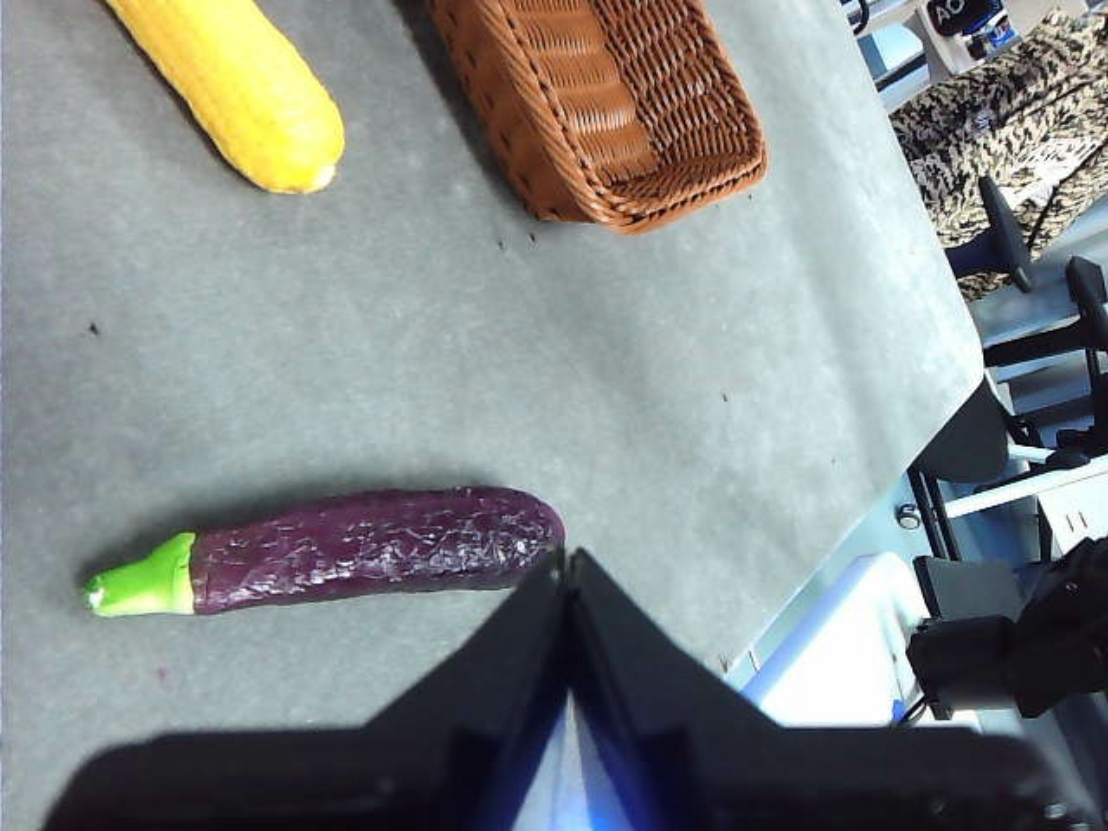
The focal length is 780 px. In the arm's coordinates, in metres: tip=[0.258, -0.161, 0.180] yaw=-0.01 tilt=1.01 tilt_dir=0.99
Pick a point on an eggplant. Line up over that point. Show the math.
Eggplant: pixel (373, 547)
Going straight down, the gripper lands at: (220, 677)
Gap right in the image ≈ 0.031 m
Gap up in the image ≈ 0.039 m
Image right, in the arm's axes = (cos(yaw), sin(yaw)) = (cos(-0.01), sin(-0.01)) = (1.000, -0.010)
Image up, in the arm's axes = (-sin(yaw), cos(yaw)) = (0.010, 1.000)
Move = gap right · image right + gap up · image up = 0.031 · (1.000, -0.010) + 0.039 · (0.010, 1.000) = (0.031, 0.039) m
Target = tip + move = (0.258, -0.161) + (0.031, 0.039) = (0.289, -0.122) m
Length of the move = √(0.031² + 0.039²) = 0.050 m
Lined up before the move (within 0.02 m)? 0.050 ≥ 0.02, so no
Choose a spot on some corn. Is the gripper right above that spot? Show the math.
Corn: pixel (244, 89)
Going straight down, the gripper lands at: (220, 677)
Gap right in the image ≈ -0.039 m (as if seen from straight overhead; perspective puts the point's pixel right of the landing spot)
Gap up in the image ≈ 0.189 m
Image right, in the arm's axes = (cos(yaw), sin(yaw)) = (cos(-0.01), sin(-0.01)) = (1.000, -0.010)
Image up, in the arm's axes = (-sin(yaw), cos(yaw)) = (0.010, 1.000)
Move = gap right · image right + gap up · image up = -0.039 · (1.000, -0.010) + 0.189 · (0.010, 1.000) = (-0.037, 0.189) m
Target = tip + move = (0.258, -0.161) + (-0.037, 0.189) = (0.221, 0.028) m
Length of the move = √((-0.037)² + 0.189²) = 0.193 m
Lined up (within 0.02 m)? 0.193 ≥ 0.02, so no
